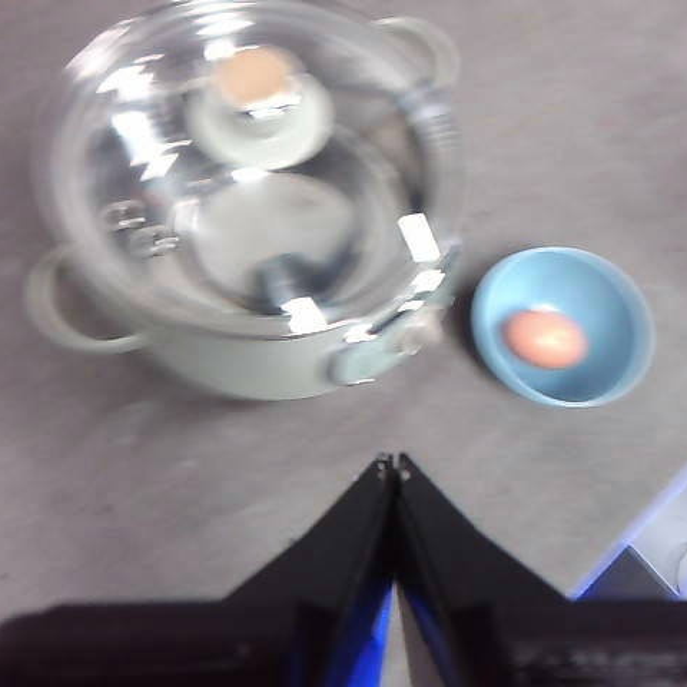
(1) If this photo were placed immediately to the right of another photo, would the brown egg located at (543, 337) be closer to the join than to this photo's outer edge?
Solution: no
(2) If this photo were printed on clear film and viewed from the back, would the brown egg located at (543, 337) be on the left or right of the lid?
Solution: left
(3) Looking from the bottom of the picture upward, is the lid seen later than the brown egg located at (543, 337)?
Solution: yes
